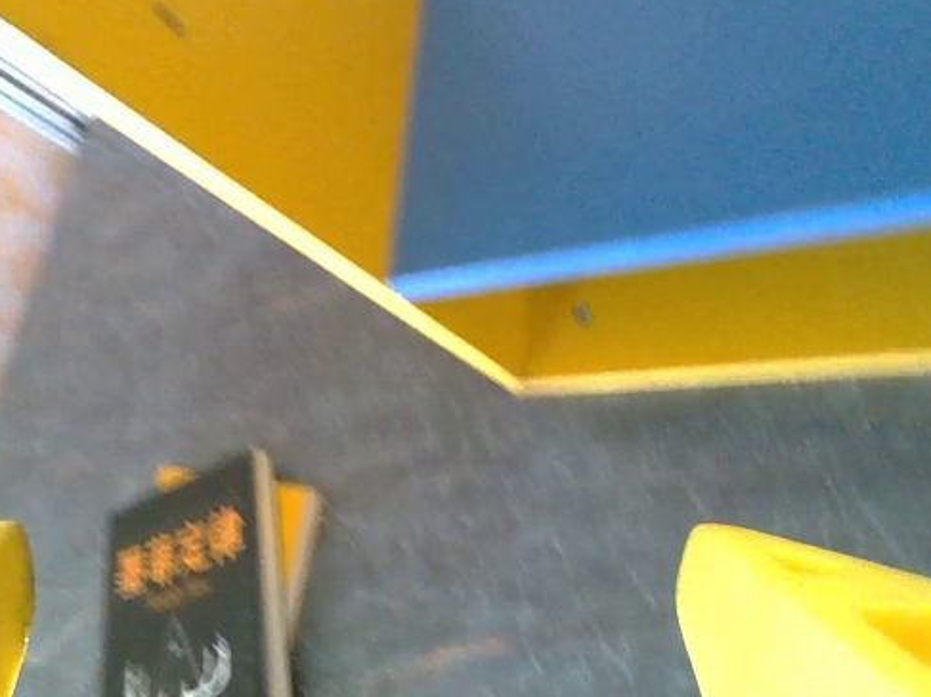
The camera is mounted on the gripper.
the yellow book at 297,524 left-right offset from the gripper axis (cm) = left: 3.5
TCP line-up move for the black book at 195,610 (cm) = left: 9.5, then down: 29.7
remaining end effector advance to the yellow book at 297,524 (cm) = 26.9
